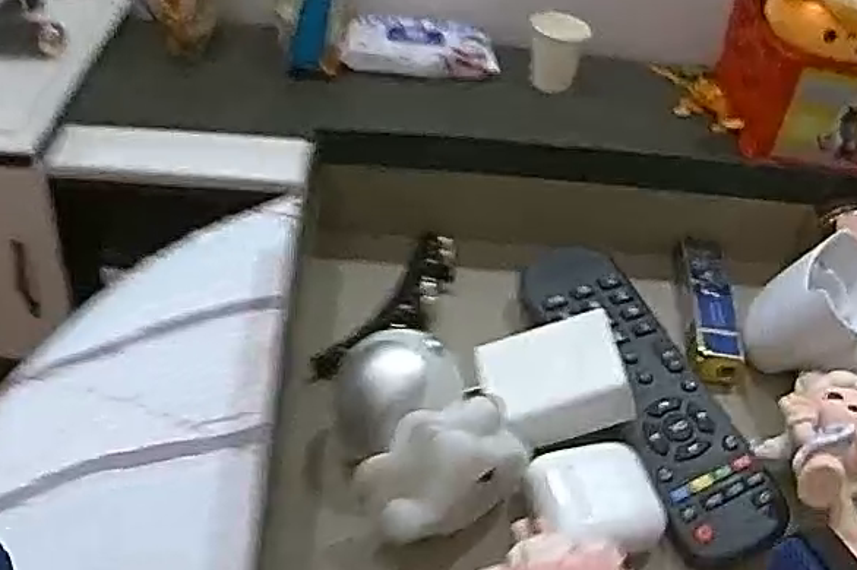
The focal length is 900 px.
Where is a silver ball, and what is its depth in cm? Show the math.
Position in the image: (399, 371)
Endpoints: (333, 422), (444, 347)
Size in pixels = √((444 - 333)² + (422 - 347)²) = 134 px
Physical size ≈ 4.4 cm
Depth = focal length · physical size / size in pixels = 900 · 4.4 / 134 = 29.6 cm
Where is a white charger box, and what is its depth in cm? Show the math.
Position in the image: (562, 385)
Endpoints: (534, 327), (572, 441)
Size in pixels = √((572 - 534)² + (441 - 327)²) = 120 px
Physical size ≈ 4.3 cm
Depth = focal length · physical size / size in pixels = 900 · 4.3 / 120 = 32.2 cm
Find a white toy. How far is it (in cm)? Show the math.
Position in the image: (448, 464)
Endpoints: (367, 509), (509, 428)
Size in pixels = √((509 - 367)² + (509 - 428)²) = 163 px
Physical size ≈ 5.0 cm
Depth = focal length · physical size / size in pixels = 900 · 5.0 / 163 = 27.6 cm
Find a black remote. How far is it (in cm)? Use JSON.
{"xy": [724, 510], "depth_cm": 28.8}
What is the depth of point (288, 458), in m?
0.29
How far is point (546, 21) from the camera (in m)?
1.10
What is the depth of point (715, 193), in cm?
38.1
